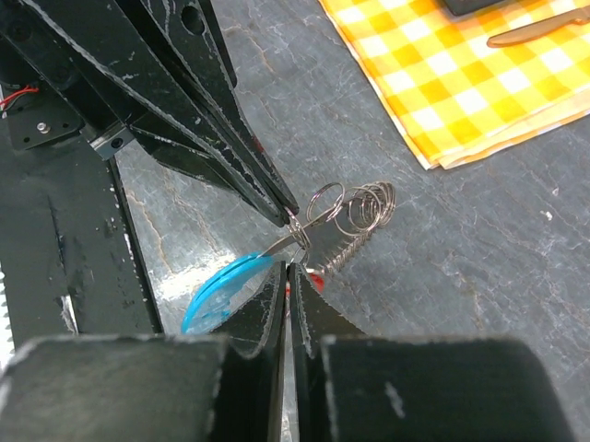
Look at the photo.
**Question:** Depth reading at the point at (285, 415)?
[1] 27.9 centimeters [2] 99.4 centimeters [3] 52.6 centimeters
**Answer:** [1] 27.9 centimeters

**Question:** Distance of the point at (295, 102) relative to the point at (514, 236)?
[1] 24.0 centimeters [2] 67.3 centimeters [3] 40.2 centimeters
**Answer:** [1] 24.0 centimeters

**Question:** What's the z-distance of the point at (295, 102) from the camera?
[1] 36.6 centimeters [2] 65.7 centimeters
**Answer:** [1] 36.6 centimeters

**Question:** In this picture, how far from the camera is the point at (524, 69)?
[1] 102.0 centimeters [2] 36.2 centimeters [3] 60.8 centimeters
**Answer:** [2] 36.2 centimeters

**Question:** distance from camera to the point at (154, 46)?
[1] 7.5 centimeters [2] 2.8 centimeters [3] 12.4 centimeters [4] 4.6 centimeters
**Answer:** [3] 12.4 centimeters

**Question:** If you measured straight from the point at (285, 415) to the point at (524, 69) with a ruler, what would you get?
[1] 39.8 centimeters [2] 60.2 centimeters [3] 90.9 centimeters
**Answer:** [1] 39.8 centimeters

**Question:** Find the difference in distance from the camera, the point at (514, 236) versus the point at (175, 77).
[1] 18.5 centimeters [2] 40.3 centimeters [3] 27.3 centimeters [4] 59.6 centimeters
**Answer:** [1] 18.5 centimeters

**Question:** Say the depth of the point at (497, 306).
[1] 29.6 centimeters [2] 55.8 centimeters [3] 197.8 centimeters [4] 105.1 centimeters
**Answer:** [1] 29.6 centimeters

